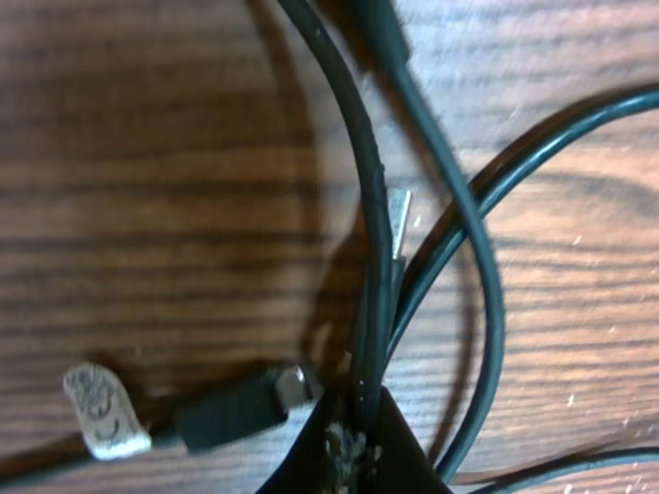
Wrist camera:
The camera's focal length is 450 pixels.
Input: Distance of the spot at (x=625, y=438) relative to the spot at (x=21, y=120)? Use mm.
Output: roughly 155mm
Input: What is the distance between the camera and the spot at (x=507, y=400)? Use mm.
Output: roughly 106mm
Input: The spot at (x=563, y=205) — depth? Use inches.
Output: roughly 3.6in
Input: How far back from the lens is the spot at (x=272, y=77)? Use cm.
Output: roughly 7.9cm
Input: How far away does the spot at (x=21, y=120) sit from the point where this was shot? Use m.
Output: roughly 0.078m
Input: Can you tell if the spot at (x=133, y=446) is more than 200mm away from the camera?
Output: no
